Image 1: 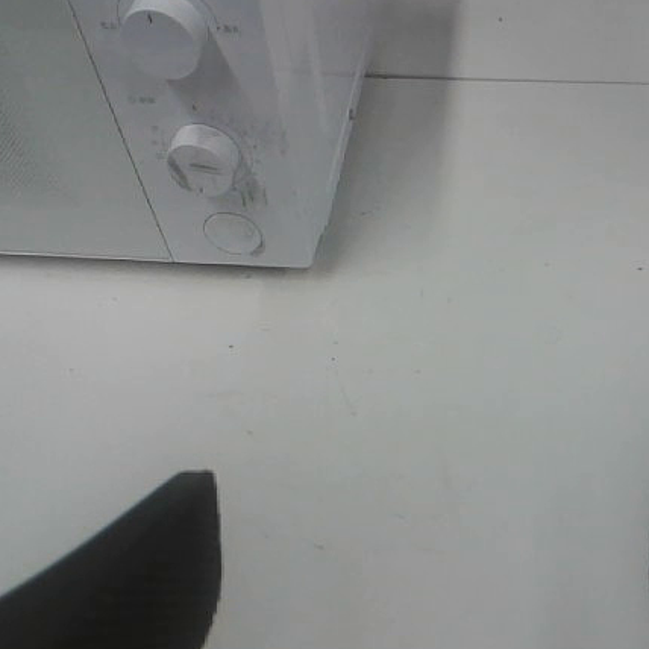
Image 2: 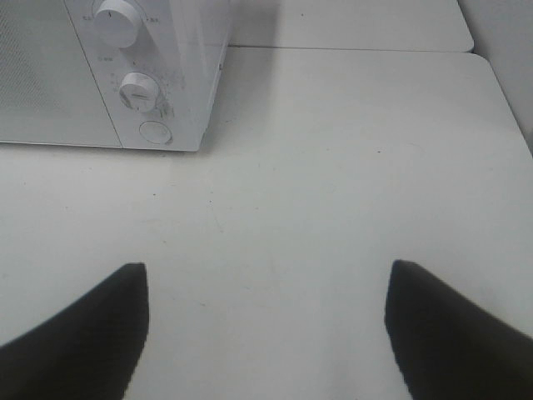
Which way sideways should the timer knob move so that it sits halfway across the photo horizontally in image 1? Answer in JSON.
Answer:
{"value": "right"}
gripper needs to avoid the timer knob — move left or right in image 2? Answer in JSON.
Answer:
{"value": "right"}
